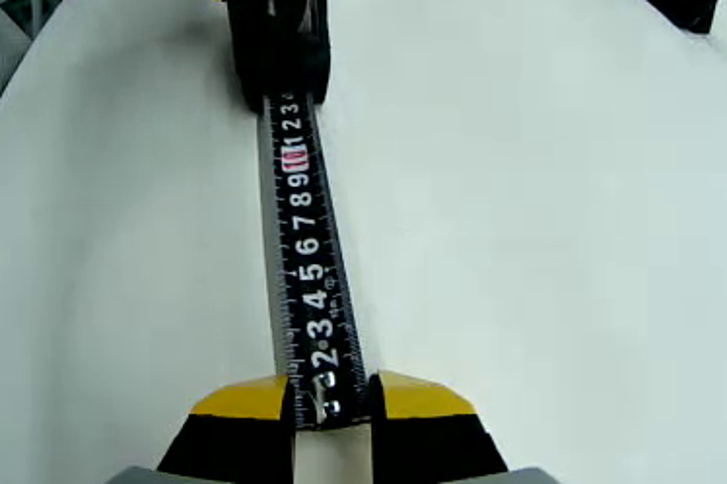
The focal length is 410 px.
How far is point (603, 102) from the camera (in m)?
0.203
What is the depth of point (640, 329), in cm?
12.5
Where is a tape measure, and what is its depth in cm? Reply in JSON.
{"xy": [325, 366], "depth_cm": 12.0}
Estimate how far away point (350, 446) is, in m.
0.111
